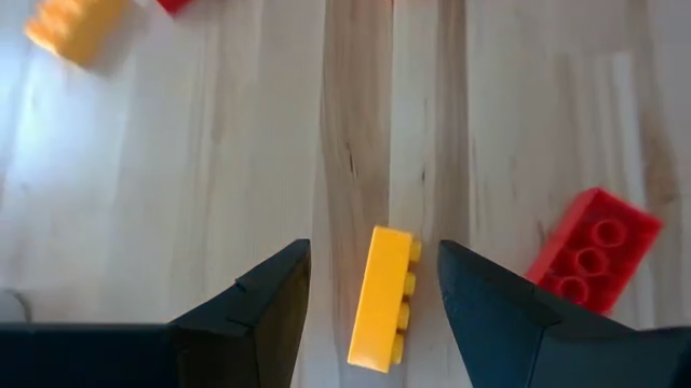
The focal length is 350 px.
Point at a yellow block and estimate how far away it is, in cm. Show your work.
Position in the image: (383, 299)
Opposite edges: (360, 295), (409, 304)
Apparent size = sqrt((409 - 360)^2 + (304 - 295)^2) = 50 px
Real size: about 2.5 cm
Depth = focal length * real size / apparent size = 350 * 2.5 / 50 = 17.5 cm
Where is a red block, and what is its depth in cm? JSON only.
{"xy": [593, 248], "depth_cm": 16.2}
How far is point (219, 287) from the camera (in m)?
0.211
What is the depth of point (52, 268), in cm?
22.8
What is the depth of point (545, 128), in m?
0.199
